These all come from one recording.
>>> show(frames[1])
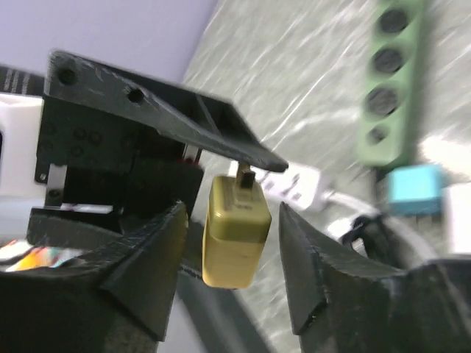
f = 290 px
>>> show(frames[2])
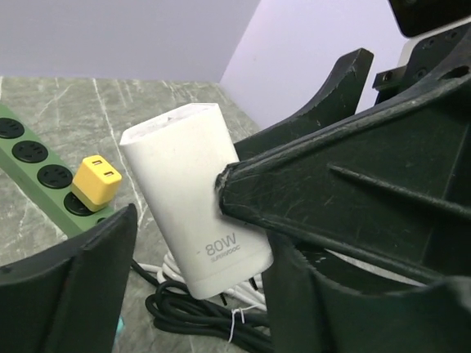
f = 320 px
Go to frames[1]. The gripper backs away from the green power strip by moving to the left.
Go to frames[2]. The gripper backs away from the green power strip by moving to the right.
